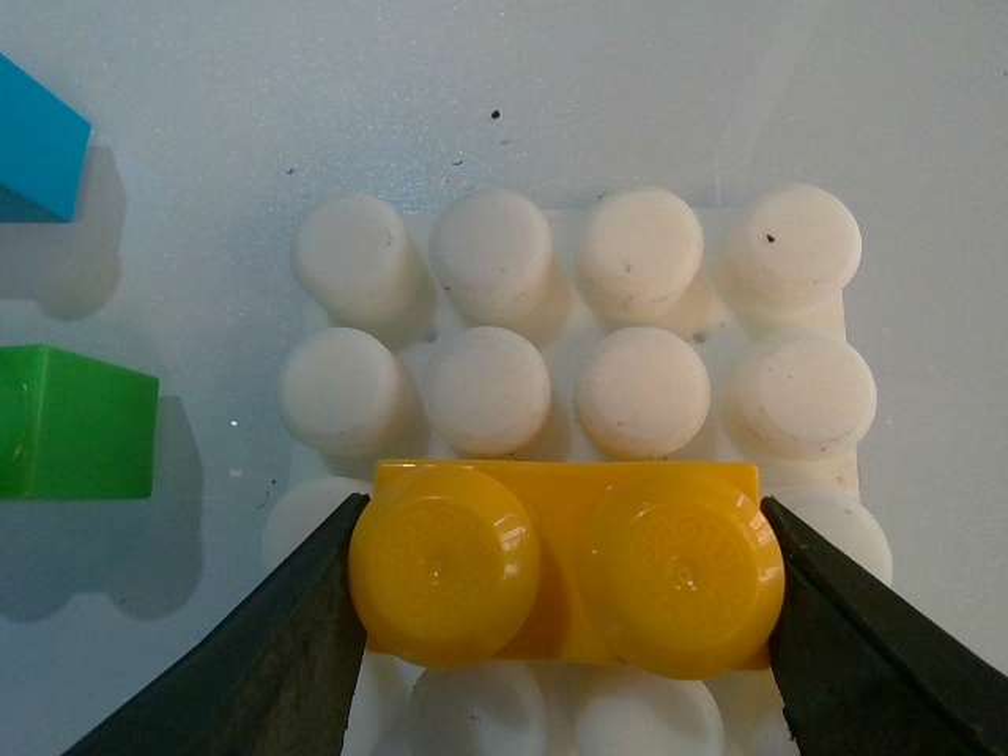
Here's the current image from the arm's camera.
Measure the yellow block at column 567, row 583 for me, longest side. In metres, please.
About 0.055 m.

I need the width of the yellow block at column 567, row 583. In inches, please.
About 1.1 in.

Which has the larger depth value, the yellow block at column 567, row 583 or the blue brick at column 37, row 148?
The blue brick.

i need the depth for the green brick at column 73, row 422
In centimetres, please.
About 12.9 cm.

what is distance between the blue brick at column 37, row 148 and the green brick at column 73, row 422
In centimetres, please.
About 8.0 cm.

